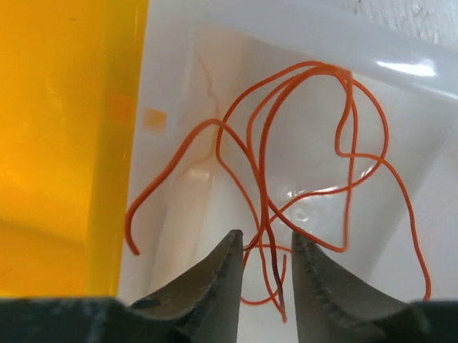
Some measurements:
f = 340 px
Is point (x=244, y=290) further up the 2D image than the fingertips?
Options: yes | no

no

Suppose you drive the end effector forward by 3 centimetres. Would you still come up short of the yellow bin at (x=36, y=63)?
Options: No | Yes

Yes

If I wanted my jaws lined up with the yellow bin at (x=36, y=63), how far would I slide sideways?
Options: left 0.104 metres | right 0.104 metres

left 0.104 metres

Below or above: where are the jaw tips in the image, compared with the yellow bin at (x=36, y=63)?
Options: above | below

below

